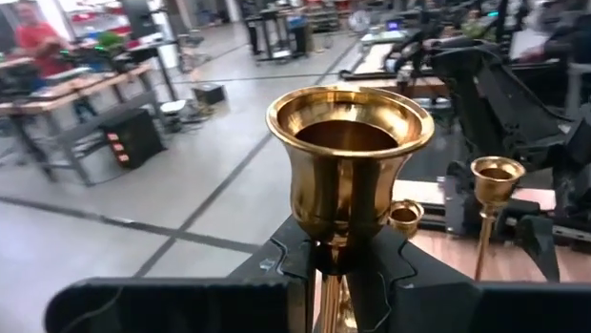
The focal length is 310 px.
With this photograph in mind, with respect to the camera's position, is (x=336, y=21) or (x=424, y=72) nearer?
(x=424, y=72)

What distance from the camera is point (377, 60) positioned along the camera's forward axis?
189.9 centimetres

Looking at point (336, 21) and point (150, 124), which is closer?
point (150, 124)

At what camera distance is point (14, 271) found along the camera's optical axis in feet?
7.388

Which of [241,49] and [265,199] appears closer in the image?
[265,199]

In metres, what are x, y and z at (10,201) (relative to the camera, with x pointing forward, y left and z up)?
(3.322, 3.046, -0.378)

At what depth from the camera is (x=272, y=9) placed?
235.85 inches

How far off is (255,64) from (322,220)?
7031mm

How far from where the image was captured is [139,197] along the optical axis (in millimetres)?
2914

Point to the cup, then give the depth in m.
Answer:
[338, 194], 0.069 m

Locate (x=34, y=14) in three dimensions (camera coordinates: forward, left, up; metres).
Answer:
(3.552, 2.974, 1.730)

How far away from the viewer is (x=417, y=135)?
7.5 cm

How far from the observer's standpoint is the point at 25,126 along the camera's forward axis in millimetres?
3422

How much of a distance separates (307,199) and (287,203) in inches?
93.02

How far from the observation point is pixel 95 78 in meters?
3.391

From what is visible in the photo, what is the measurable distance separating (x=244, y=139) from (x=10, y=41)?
2.739 meters

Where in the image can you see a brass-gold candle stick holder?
[348,145]

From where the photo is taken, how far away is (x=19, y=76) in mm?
3219

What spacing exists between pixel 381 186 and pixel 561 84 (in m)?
1.715
